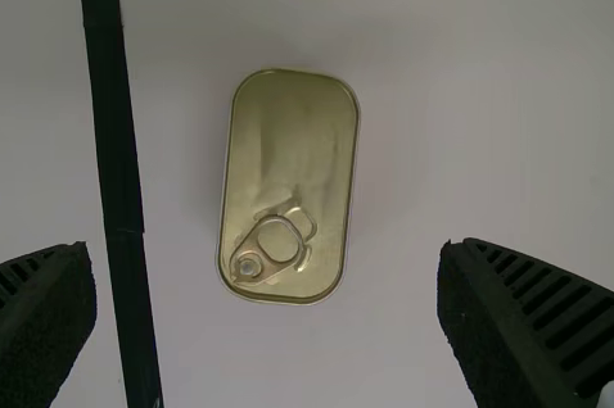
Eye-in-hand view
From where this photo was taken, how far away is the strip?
25.7 cm
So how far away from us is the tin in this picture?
21.8 cm
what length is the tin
10.0 cm
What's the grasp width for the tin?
5.5 cm
